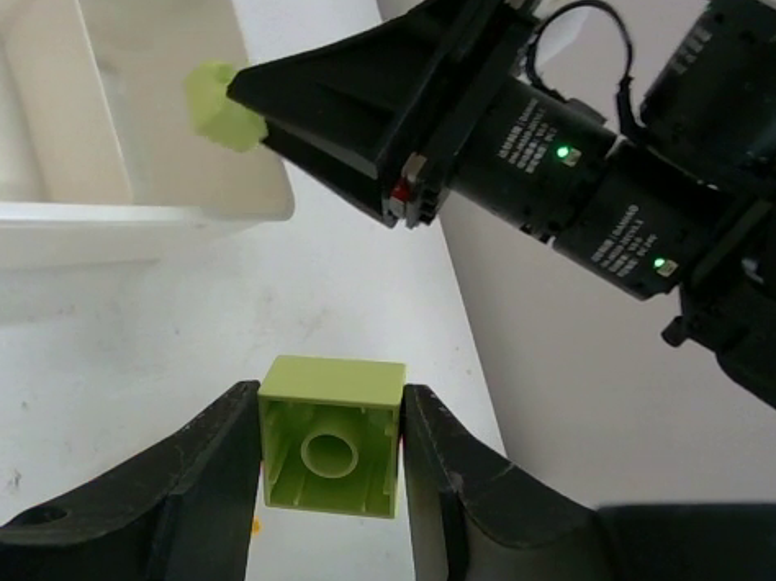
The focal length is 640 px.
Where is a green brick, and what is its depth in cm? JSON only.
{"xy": [328, 409], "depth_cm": 14.0}
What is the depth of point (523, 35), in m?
0.252
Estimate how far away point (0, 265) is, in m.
0.286
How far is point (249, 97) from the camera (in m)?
0.267
